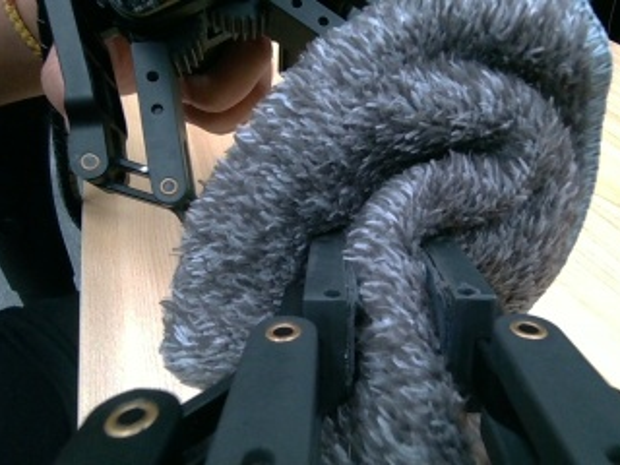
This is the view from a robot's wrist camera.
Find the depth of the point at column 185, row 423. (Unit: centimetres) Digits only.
6

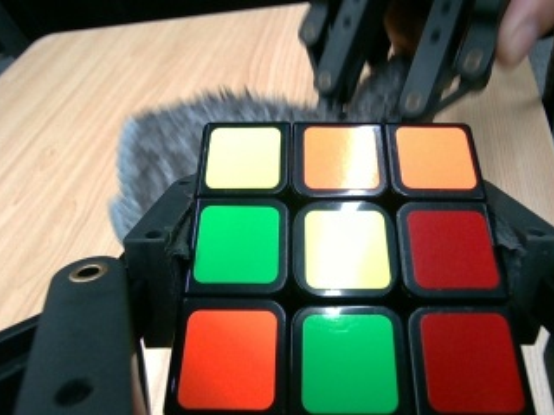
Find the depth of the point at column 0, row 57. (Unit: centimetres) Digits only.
197

